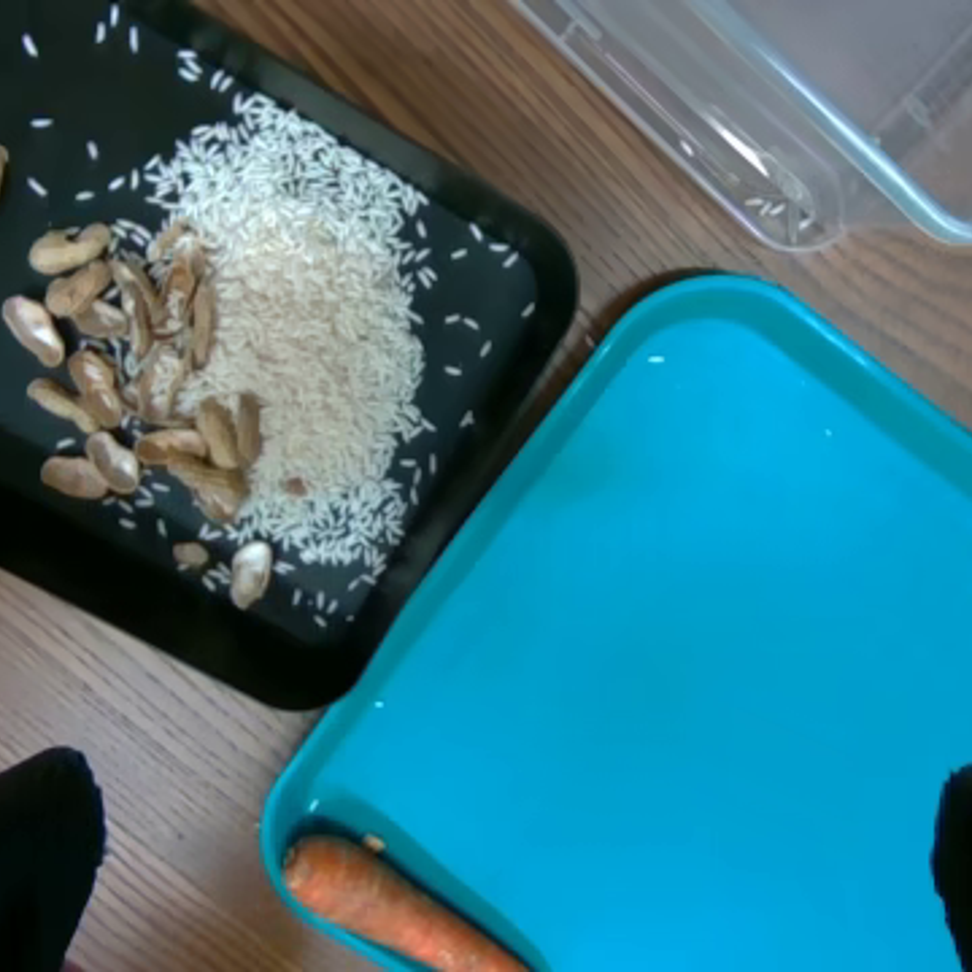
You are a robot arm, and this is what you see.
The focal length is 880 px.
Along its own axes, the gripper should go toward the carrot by 0.07 m to the left and 0.21 m down.
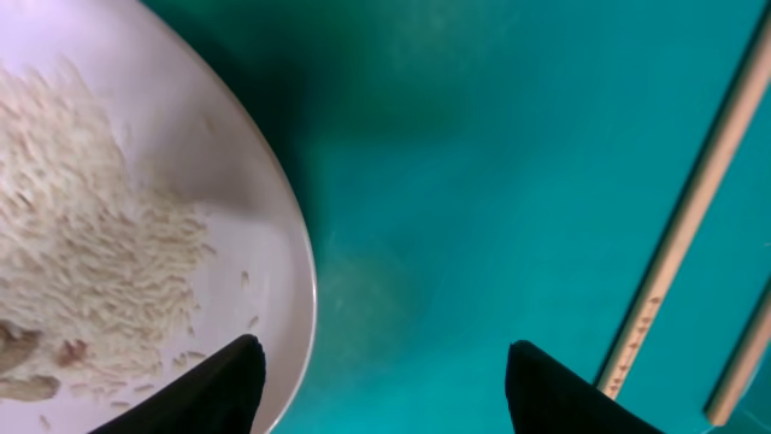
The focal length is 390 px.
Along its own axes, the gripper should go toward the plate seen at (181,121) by 0.06 m to the left and 0.05 m up.
